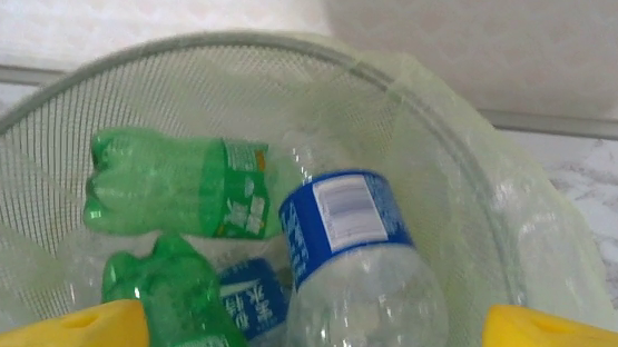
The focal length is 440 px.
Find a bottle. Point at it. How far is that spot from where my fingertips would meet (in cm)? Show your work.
Where the fingertips would meet: at (315, 326), depth ≈ 9.3 cm
Bottle: at (199, 186), depth ≈ 23.6 cm
Ahead = object depth − fingertip depth = 23.6 − 9.3 = 14.3 cm
Right of the fingertips ≈ -6.1 cm
Down from the fingertips ≈ -2.0 cm
Distance = √(ahead² + right² + down²) = √(14.3² + (-6.1)² + (-2.0)²) = 15.7 cm
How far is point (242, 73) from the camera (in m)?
0.247
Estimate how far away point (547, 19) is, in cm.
42.7
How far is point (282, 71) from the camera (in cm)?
24.1
